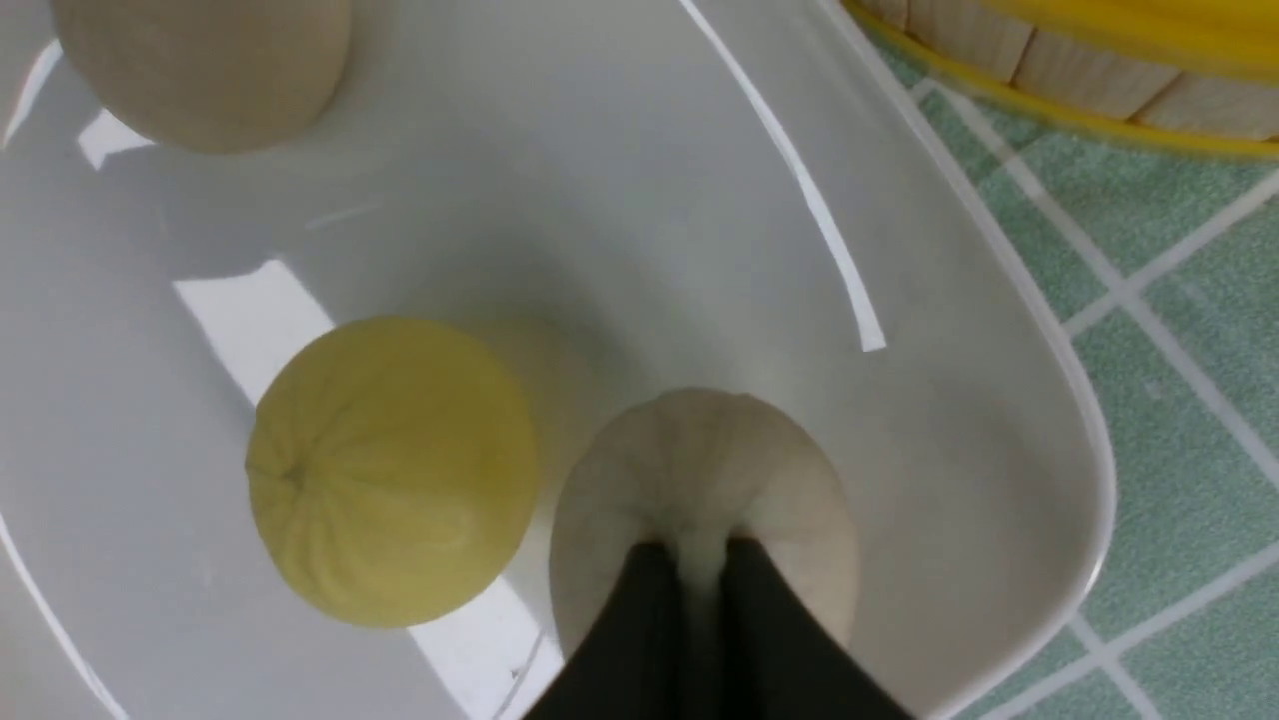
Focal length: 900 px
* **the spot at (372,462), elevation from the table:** 3.9 cm
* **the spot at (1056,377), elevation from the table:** 2.6 cm
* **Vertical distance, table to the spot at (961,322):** 1.7 cm
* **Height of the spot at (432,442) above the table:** 3.4 cm
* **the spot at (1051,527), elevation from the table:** 2.2 cm
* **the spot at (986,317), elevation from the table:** 2.1 cm
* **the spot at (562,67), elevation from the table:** 0.0 cm
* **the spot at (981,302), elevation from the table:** 2.1 cm
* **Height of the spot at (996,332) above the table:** 2.1 cm
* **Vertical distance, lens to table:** 16.5 cm
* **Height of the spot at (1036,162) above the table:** 0.0 cm
